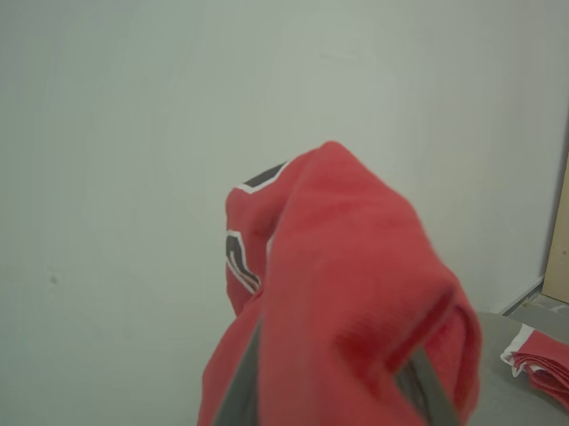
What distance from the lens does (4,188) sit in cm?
32.8

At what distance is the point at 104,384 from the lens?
0.39 m

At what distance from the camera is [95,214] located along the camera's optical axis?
366mm

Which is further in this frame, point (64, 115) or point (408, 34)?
point (408, 34)

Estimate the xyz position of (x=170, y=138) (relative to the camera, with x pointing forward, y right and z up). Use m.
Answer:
(0.389, -0.144, 0.097)

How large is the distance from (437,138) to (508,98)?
0.33 metres

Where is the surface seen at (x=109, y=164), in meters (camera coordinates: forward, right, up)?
(0.365, -0.208, 0.058)

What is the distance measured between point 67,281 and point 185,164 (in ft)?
0.66

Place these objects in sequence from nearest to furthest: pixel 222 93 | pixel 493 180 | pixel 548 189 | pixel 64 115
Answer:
pixel 64 115 → pixel 222 93 → pixel 493 180 → pixel 548 189

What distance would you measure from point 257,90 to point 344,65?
166 mm

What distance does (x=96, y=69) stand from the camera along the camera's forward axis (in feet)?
1.14

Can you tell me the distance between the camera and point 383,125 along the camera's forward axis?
0.53 metres

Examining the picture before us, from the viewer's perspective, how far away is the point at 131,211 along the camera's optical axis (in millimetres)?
381

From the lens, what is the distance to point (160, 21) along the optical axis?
366mm

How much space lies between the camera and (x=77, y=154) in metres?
0.35

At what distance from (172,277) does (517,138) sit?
968 millimetres

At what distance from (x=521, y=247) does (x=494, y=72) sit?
1.967 feet

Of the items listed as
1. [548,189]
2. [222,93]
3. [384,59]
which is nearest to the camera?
[222,93]

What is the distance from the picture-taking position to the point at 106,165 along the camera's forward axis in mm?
364

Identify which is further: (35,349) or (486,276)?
(486,276)

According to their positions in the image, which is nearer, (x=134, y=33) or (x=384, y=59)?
(x=134, y=33)

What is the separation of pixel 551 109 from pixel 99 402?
1373 mm

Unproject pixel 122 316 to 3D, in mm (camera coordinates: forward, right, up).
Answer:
(392, -212, -137)
